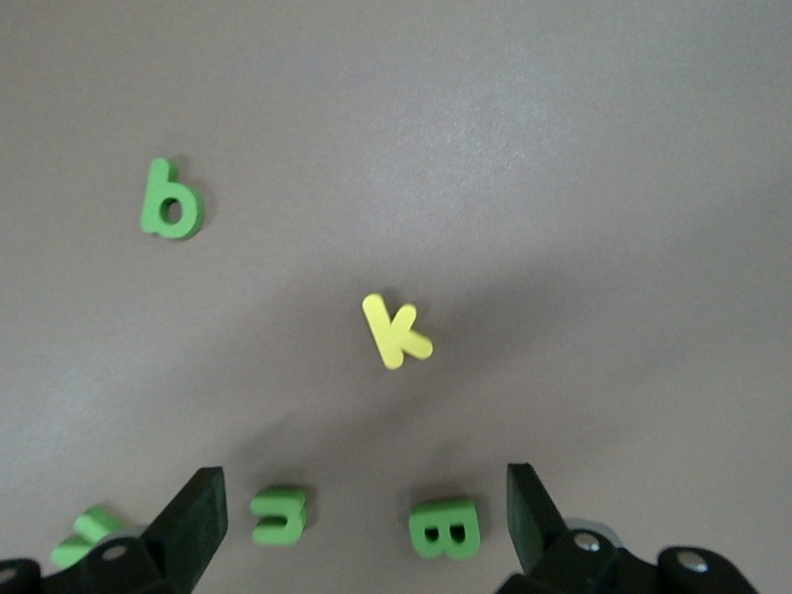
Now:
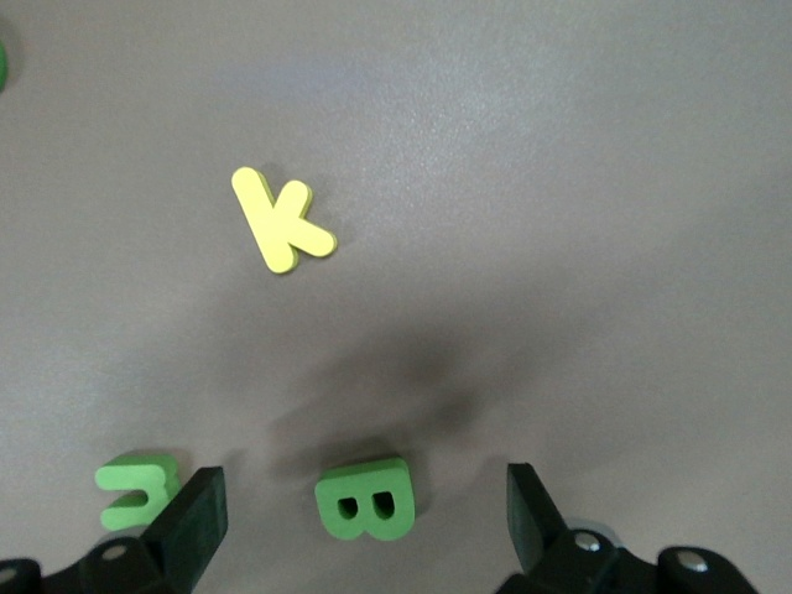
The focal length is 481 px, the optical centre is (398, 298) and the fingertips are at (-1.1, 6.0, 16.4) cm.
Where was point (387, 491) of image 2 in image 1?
[460, 523]
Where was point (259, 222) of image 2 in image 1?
[381, 333]
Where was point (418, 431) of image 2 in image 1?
[483, 478]
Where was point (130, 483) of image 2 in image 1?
[274, 510]
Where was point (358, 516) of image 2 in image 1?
[439, 540]
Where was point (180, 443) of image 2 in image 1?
[309, 482]
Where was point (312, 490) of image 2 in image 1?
[407, 522]
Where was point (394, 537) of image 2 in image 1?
[464, 556]
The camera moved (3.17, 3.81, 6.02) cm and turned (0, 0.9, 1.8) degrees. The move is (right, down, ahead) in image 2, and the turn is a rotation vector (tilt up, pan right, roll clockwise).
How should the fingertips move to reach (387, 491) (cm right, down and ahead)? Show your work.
Match in image 1: (460, 523)
Lens distortion: small
With the camera's turn undone = (460, 523) rotated by (0, -0.9, -1.8) degrees = (459, 521)
Shift in x = 459 - 387 = 72 px
Pixels from centre = 459 - 398 = 61 px
Depth = (focal length * move right - pixels from centre * move ahead) / shift = (481 * 3.17 - 61 * 6.02) / 72 = (1524.77 - 367.22) / 72 = 1157.55 / 72 = 16.1 cm
Right of the camera = (x - centre x) * depth / focal length = (387 - 398) * 16.1 / 481 = -0.4 cm
Down from the camera = (y - centre y) * depth / focal length = (491 - 298) * 16.1 / 481 = 6.5 cm
Offset = (right, down, depth) - fingertips = (-0.4, 6.5, 16.1) - (-1.1, 6.0, 16.4) = (0.7, 0.5, -0.3) cm
Would closing now pinch that exact spot? yes
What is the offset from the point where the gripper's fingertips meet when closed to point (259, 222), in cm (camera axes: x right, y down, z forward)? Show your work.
Match in image 1: (381, 333)
Lens distortion: small
With the camera's turn undone = (381, 333) rotated by (0, -0.9, -1.8) degrees = (375, 334)
Shift in x = 375 - 259 = 116 px
Pixels from centre = 375 - 398 = -23 px
Depth = (focal length * move right - pixels from centre * move ahead) / shift = (481 * 3.17 - (-23) * 6.02) / 116 = (1524.77 - (-138.46)) / 116 = 1663.23 / 116 = 14.3 cm
Right of the camera = (x - centre x) * depth / focal length = (259 - 398) * 14.3 / 481 = -4.1 cm
Down from the camera = (y - centre y) * depth / focal length = (222 - 298) * 14.3 / 481 = -2.3 cm
Offset = (right, down, depth) - fingertips = (-4.1, -2.3, 14.3) - (-1.1, 6.0, 16.4) = (-3.0, -8.3, -2.1) cm
Would closing now pinch that exact spot? no
